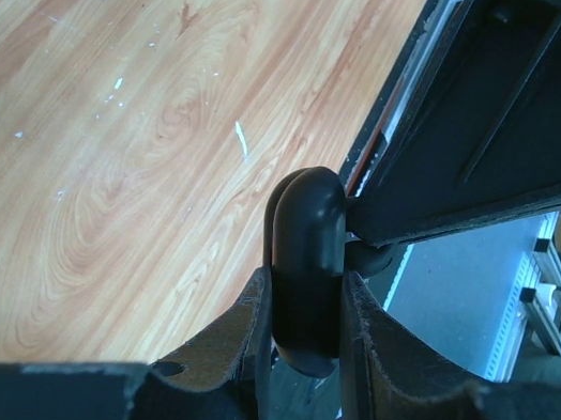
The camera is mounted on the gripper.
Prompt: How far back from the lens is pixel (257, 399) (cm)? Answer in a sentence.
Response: The distance between the lens and pixel (257, 399) is 9.3 centimeters.

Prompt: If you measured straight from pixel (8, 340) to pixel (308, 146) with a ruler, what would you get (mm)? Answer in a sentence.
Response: The distance separating pixel (8, 340) and pixel (308, 146) is roughly 281 millimeters.

